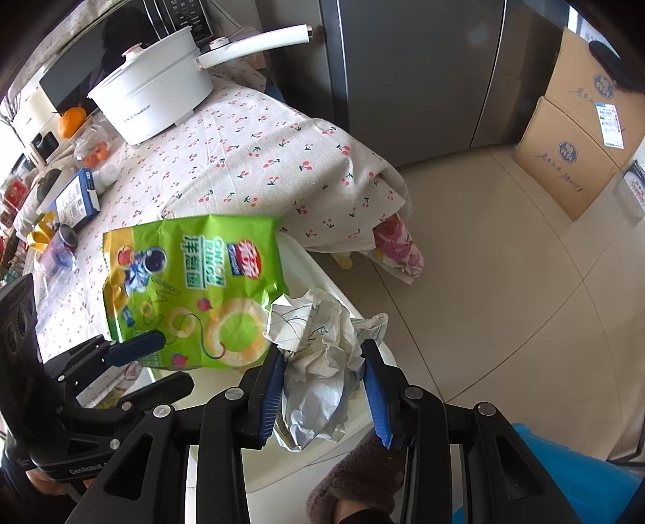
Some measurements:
If I'm looking through this camera, how far away is pixel (526, 212)? Use mm. Roughly is fine.

529 mm

Could you estimate how far pixel (155, 167) is from the camera? Use mm. Roughly is fine.

285 mm

So is pixel (130, 177) further from the camera than 200 mm, would you say? Write 1 for yes and 0 for no.

1

How far away from the viewer does pixel (331, 169) sit? Use mm. Roughly is fine.

225 mm

Figure out whether pixel (388, 442) or pixel (406, 350) is nearer the camera.

pixel (388, 442)

how far away is pixel (367, 491) from the camera in this shot
Use mm. Roughly is fine.

279 mm

What's the distance between pixel (130, 177) and pixel (388, 442)? Use mm. Roughly is fine.

470 mm

